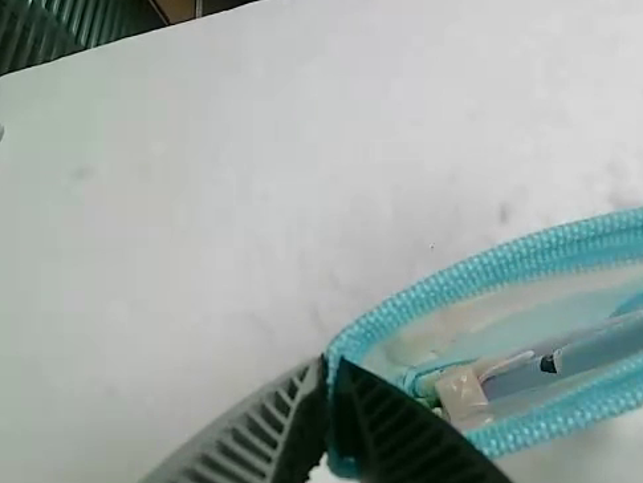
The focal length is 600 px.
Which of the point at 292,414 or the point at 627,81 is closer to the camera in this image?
the point at 292,414

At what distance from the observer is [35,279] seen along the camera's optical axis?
35.4 cm

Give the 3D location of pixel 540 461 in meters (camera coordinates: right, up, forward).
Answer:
(0.096, -0.096, 0.263)

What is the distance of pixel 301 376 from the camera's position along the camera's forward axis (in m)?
0.134

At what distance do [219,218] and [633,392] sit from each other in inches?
9.75

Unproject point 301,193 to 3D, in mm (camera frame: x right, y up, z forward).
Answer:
(-11, 27, 333)

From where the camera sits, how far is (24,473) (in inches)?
12.56

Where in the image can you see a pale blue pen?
(639,332)

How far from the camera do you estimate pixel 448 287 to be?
0.156 m

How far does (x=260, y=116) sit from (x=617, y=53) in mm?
198

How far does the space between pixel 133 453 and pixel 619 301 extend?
0.810ft

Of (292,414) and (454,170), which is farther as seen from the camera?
(454,170)

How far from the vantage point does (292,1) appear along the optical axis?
37.3 cm

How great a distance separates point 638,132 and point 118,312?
289mm

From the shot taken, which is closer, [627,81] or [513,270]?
[513,270]

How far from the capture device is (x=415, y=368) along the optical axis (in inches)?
6.44

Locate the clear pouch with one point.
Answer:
[573,328]

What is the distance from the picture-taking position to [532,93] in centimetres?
32.0

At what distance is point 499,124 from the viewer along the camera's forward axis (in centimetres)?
31.9
